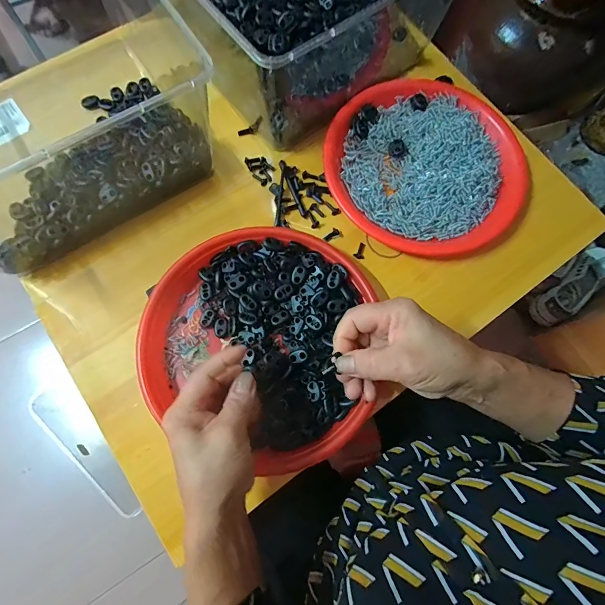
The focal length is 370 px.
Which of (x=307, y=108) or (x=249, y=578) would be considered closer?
(x=249, y=578)

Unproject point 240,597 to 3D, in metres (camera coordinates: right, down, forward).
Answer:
(-0.044, 0.209, 0.259)

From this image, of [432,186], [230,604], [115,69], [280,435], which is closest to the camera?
[230,604]

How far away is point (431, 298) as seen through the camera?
1.385 ft

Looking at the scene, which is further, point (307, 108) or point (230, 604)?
point (307, 108)

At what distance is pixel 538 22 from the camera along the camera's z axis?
0.759 meters

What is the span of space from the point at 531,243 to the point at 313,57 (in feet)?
1.099

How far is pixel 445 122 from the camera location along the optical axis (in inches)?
17.07

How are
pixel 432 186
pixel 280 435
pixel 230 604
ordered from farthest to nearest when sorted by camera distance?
1. pixel 432 186
2. pixel 280 435
3. pixel 230 604

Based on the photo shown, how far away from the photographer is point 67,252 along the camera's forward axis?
38.9cm

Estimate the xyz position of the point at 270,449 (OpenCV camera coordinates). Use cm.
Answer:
(-3.0, 13.8, 34.2)

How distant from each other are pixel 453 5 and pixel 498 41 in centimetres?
21.8

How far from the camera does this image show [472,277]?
1.413ft

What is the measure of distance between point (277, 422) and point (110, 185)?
0.980 feet

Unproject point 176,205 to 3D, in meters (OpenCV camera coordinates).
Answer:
(-0.149, -0.115, 0.433)

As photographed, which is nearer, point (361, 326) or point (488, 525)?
point (488, 525)

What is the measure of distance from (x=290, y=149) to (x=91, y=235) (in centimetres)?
24.4

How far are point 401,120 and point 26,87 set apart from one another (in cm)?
48.1

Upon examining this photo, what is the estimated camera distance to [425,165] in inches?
16.82

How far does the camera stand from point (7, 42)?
120.2 cm

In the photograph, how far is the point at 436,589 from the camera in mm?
216

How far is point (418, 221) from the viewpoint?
41.2 centimetres

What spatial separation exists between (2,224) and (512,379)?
0.534 meters
